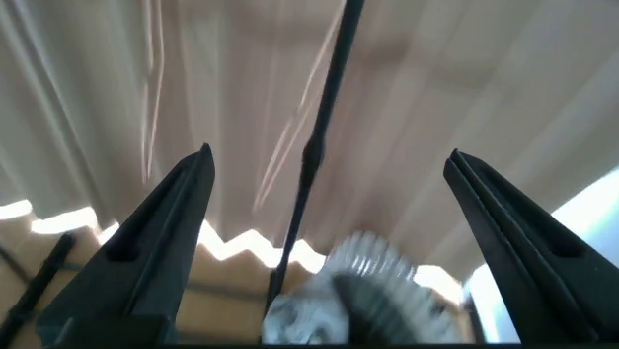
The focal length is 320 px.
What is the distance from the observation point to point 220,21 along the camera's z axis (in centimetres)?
60.6

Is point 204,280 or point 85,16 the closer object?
point 85,16

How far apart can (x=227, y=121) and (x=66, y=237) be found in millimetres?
733

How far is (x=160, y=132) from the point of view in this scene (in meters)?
0.821

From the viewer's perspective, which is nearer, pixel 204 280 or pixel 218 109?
pixel 218 109

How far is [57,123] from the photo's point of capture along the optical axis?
789mm

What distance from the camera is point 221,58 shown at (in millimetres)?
668

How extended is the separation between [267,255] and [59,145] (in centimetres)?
70.6

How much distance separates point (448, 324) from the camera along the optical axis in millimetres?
704

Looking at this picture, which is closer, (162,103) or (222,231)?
(162,103)

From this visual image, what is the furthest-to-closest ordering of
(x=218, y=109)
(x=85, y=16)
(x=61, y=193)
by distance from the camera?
(x=61, y=193), (x=218, y=109), (x=85, y=16)

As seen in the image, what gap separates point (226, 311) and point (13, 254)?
69.2cm

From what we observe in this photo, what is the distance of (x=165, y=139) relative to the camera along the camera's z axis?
0.839m

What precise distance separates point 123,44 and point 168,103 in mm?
147

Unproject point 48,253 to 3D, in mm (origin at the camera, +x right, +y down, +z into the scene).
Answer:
(-837, 254, 1002)

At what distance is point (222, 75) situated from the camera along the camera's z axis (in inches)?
27.58

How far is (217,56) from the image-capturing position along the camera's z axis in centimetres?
66.4

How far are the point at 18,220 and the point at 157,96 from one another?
0.771 m

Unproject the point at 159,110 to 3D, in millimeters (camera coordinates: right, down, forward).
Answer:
(-361, -154, 759)

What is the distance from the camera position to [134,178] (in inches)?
38.01

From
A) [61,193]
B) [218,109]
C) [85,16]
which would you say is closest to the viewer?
[85,16]

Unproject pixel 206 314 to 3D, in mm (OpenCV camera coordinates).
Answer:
(-317, 433, 974)

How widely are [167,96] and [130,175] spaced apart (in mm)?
365
